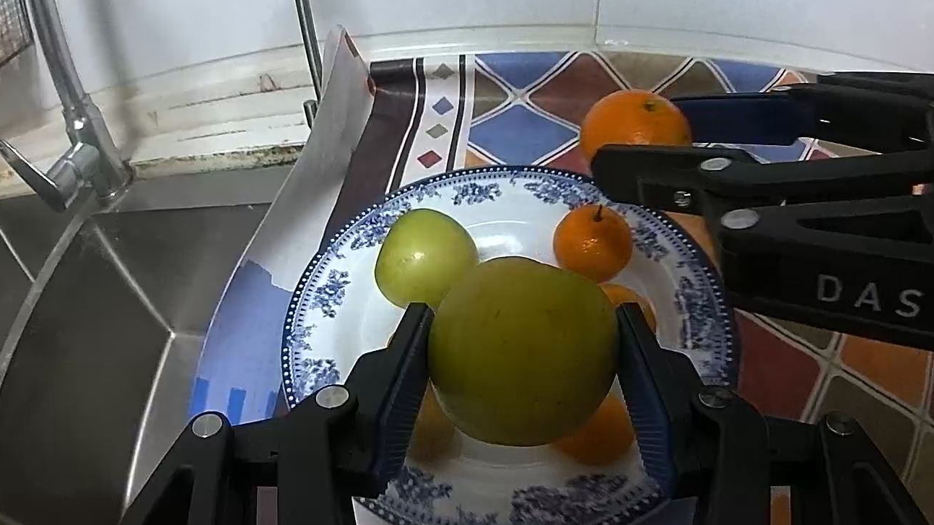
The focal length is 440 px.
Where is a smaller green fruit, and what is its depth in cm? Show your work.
Pixel: (426, 257)
Edges: (385, 297), (455, 221)
Size in pixels = sqrt((455 - 385)**2 + (297 - 221)**2) = 103 px
Physical size ~ 4.7 cm
Depth = focal length * physical size / size in pixels = 440 * 4.7 / 103 = 20.1 cm
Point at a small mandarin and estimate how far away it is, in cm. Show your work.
Pixel: (592, 240)
Edges: (557, 226), (631, 256)
Size in pixels = sqrt((631 - 557)**2 + (256 - 226)**2) = 80 px
Physical size ~ 4.1 cm
Depth = focal length * physical size / size in pixels = 440 * 4.1 / 80 = 22.5 cm
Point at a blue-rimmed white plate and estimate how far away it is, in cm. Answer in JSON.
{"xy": [326, 308], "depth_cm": 20.2}
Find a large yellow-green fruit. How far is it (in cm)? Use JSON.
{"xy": [523, 347], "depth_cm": 9.1}
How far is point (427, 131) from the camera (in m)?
0.34
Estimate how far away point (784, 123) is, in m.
0.13
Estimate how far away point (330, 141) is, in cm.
28.0
